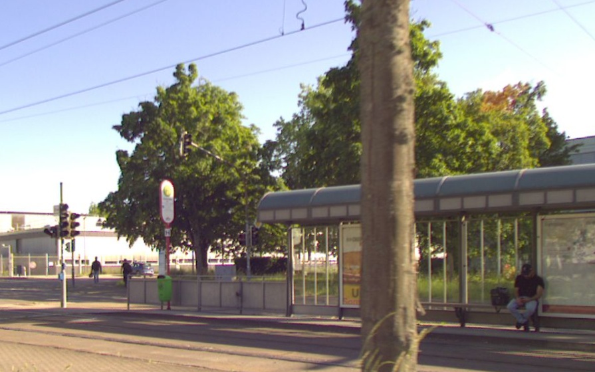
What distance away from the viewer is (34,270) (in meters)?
64.0

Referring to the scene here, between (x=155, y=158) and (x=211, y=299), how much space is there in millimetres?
24368

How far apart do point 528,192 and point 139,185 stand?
31508mm

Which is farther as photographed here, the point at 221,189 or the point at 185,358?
the point at 221,189

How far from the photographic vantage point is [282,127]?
58592mm

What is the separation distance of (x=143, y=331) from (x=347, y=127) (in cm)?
1664

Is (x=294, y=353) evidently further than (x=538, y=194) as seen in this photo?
No

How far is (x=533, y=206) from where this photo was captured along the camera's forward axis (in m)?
12.2

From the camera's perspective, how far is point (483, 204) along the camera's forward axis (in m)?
12.7

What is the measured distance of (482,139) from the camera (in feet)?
98.6

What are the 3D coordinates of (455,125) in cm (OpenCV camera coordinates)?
(620, -228, 2868)

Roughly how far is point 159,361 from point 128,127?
29625mm

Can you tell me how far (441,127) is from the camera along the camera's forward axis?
28760 mm

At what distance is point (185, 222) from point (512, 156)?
55.2 ft

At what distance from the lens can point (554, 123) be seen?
3856cm

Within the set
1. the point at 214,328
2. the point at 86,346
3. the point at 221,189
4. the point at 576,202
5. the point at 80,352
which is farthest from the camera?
the point at 221,189

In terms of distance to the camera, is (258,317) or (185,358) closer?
(185,358)

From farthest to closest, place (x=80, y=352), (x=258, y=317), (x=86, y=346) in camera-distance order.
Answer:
(x=258, y=317) → (x=86, y=346) → (x=80, y=352)

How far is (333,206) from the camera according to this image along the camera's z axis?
14.3m

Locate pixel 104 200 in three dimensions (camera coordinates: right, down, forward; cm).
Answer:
(-1290, 89, 4322)

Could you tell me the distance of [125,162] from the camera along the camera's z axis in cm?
3669

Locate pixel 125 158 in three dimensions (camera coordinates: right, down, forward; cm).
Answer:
(-961, -157, 3635)

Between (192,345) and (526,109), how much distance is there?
1194 inches
